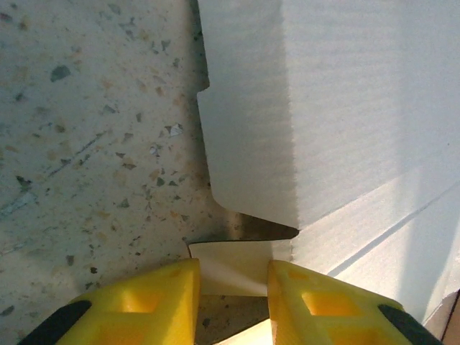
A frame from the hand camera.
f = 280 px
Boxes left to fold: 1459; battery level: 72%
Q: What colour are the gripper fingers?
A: Yellow with black parts
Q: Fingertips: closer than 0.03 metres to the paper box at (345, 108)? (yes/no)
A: No
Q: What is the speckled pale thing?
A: A stone-like floor or countertop
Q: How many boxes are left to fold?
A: There are 1459 boxes left to fold.
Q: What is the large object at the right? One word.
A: Cardboard
